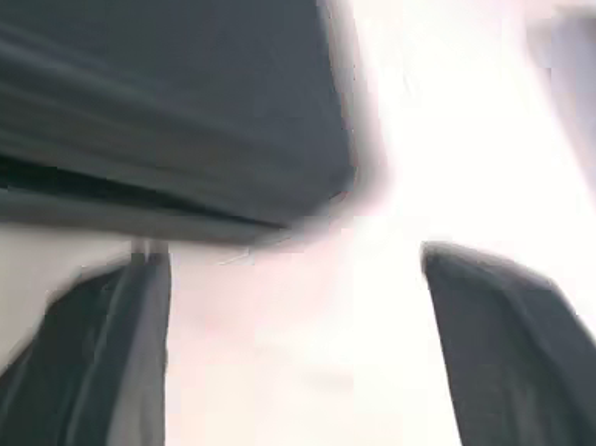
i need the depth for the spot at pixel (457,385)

9 cm

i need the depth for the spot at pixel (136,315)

7 cm

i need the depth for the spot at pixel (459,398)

9 cm

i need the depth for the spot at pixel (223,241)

23 cm

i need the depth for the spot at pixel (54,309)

7 cm

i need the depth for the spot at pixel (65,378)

6 cm

